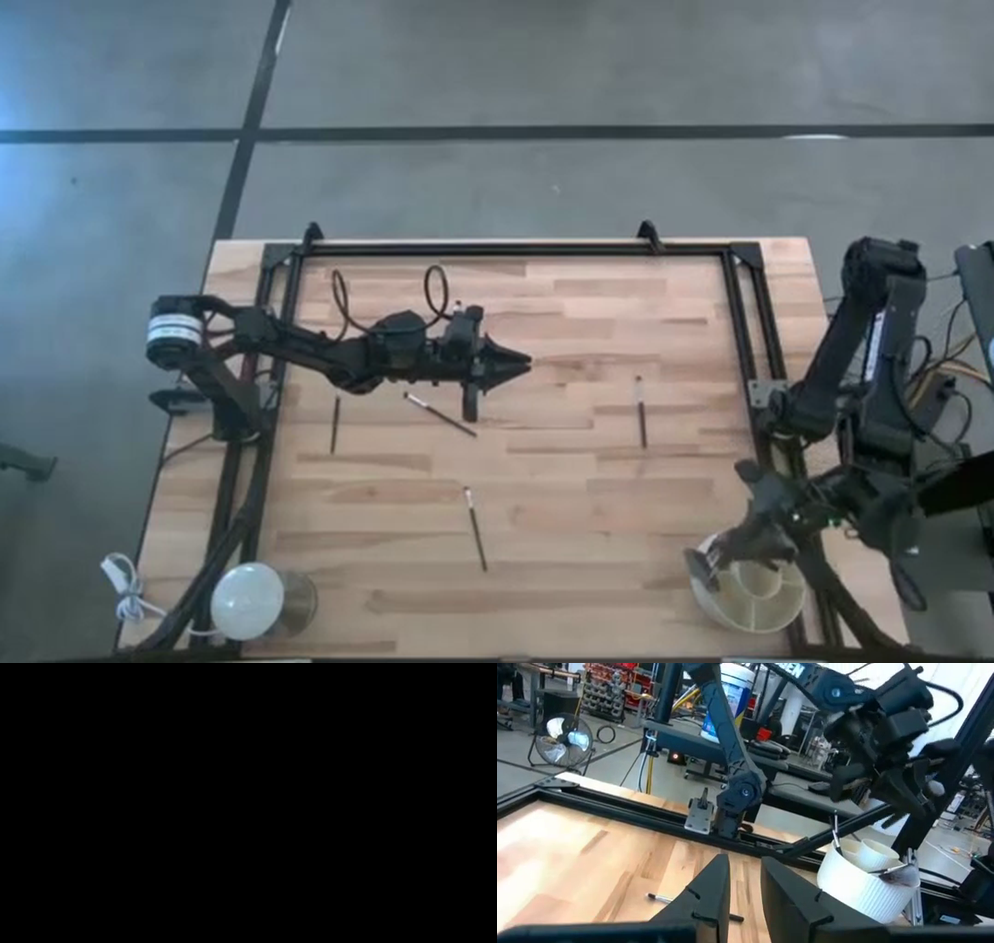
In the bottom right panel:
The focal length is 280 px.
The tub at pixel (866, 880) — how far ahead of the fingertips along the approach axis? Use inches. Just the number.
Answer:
10.3
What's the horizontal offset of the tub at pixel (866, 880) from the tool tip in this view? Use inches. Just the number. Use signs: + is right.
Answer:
8.0
